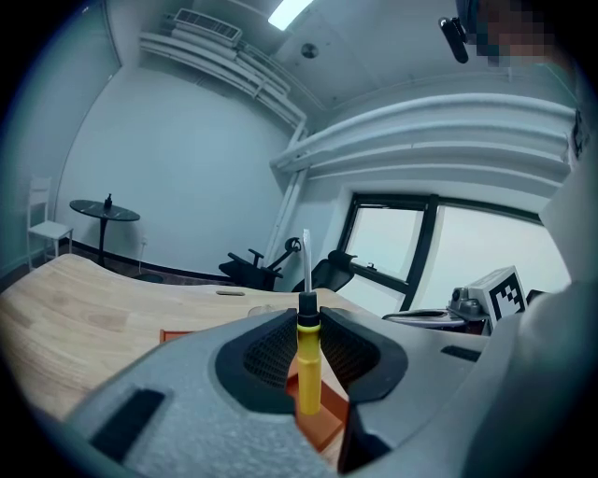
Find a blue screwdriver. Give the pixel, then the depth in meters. not found
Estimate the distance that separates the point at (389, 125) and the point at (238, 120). 1.97 meters
